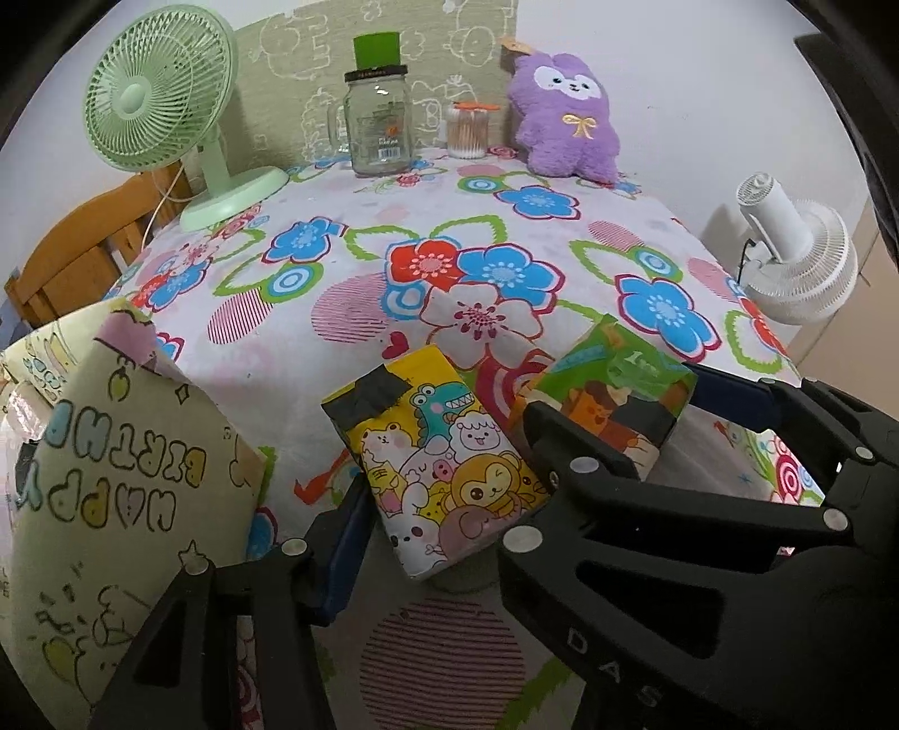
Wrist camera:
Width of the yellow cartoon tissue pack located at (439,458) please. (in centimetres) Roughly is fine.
roughly 4 centimetres

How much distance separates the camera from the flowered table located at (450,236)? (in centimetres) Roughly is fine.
Looks like 24 centimetres.

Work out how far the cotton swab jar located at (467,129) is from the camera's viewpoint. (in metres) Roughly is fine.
Around 0.35 metres.

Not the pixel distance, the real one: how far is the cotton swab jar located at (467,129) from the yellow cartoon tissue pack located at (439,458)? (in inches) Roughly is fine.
Straight line: 17 inches.

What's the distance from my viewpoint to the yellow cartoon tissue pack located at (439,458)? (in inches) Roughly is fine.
Approximately 4 inches.

